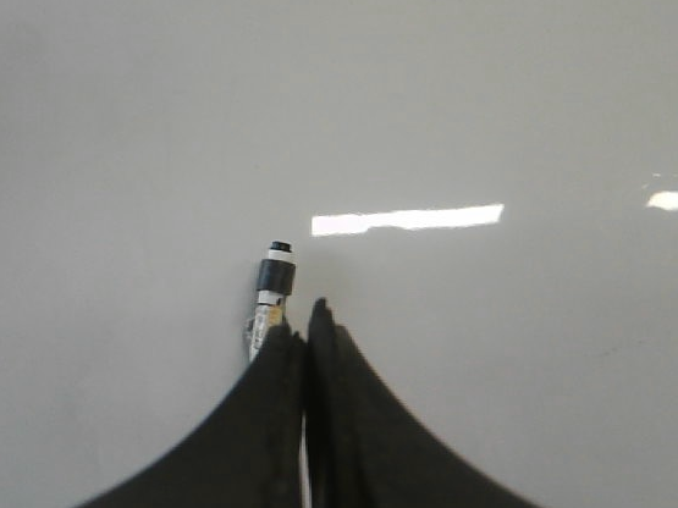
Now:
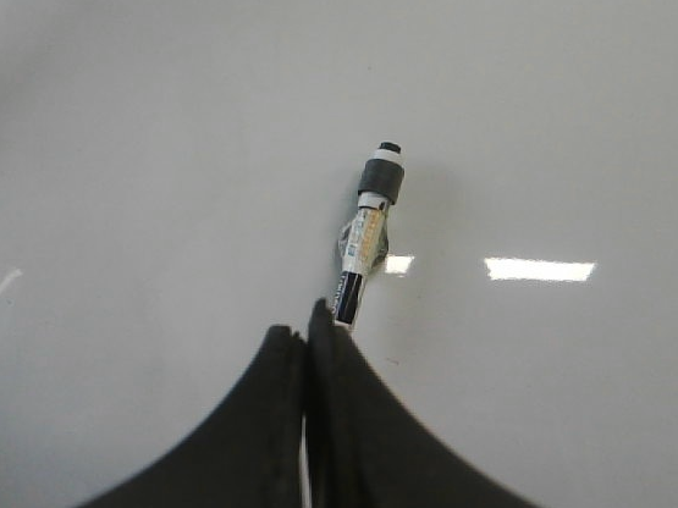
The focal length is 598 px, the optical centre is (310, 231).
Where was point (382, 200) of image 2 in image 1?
[279, 297]
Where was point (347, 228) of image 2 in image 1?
[251, 321]
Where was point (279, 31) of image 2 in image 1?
[169, 136]
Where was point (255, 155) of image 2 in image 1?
[159, 258]
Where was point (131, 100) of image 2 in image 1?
[31, 215]
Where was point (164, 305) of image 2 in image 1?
[86, 409]
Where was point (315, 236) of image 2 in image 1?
[221, 328]
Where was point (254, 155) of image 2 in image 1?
[157, 258]
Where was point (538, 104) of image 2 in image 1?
[407, 188]
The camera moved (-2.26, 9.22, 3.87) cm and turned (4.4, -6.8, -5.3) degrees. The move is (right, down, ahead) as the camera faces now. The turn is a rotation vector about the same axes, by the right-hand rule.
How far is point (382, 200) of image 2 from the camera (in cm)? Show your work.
Match in image 1: (279, 297)
Lens distortion: small
With the camera's turn undone = (279, 297) rotated by (-4.4, 6.8, 5.3) degrees = (342, 344)
Shift in y = 344 - 200 = 144 px
Pixels from centre = 344 - 231 = 113 px
Depth = (focal length * move down - pixels from centre * move ahead) / shift = (598 * 9.22 - 113 * 3.87) / 144 = (5513.56 - 437.31) / 144 = 5076.25 / 144 = 35.3 cm
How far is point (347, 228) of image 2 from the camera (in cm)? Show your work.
Match in image 1: (251, 321)
Lens distortion: small
With the camera's turn undone = (251, 321) rotated by (-4.4, 6.8, 5.3) degrees = (312, 365)
Shift in y = 365 - 228 = 137 px
Pixels from centre = 365 - 231 = 134 px
Depth = (focal length * move down - pixels from centre * move ahead) / shift = (598 * 9.22 - 134 * 3.87) / 137 = (5513.56 - 518.58) / 137 = 4994.98 / 137 = 36.5 cm
